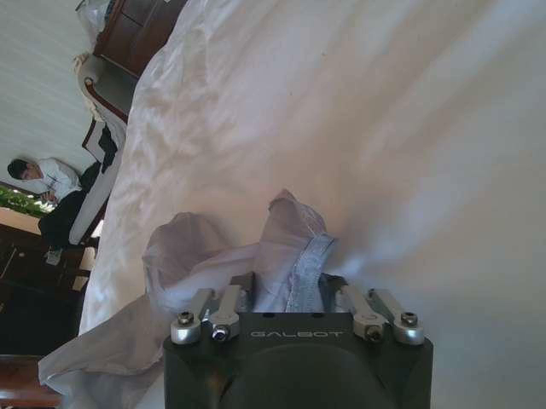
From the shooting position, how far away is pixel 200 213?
1.336 ft

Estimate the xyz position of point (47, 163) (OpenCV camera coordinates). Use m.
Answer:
(-2.424, -0.477, 3.619)

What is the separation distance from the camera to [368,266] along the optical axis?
7.92 inches

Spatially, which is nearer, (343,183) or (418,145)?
(418,145)

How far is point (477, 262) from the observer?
154 mm

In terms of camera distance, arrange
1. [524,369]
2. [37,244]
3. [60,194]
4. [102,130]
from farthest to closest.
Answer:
[37,244] → [60,194] → [102,130] → [524,369]

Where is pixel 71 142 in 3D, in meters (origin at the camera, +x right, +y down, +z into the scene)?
(-2.148, -0.696, 3.597)

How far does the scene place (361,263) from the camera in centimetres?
20.6

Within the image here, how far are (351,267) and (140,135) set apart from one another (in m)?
0.888

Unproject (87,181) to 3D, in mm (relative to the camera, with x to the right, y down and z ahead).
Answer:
(-1999, -274, 3652)

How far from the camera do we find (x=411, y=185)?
19.7cm

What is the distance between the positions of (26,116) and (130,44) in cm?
158.4

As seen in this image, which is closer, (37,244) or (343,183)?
(343,183)

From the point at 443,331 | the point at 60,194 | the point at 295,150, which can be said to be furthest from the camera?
the point at 60,194

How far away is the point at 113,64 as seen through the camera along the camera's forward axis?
272.2 cm

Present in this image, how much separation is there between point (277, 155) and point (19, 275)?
3709 mm

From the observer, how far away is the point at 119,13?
7.976 ft

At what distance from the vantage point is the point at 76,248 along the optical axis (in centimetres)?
366.9

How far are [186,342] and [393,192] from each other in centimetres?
14.8

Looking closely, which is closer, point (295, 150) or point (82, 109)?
point (295, 150)

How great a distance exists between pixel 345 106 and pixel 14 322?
11.284 feet

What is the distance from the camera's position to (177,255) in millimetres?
336

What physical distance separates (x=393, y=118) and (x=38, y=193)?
4.663 meters
